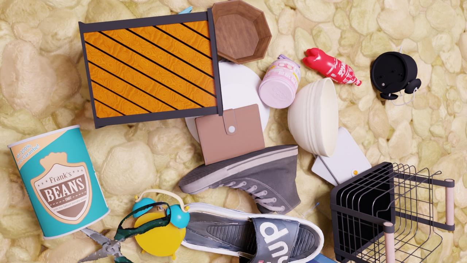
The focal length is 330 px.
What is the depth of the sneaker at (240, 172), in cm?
61.6
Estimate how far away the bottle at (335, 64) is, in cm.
70.1
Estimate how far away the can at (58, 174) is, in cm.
51.0
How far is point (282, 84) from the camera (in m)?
0.598
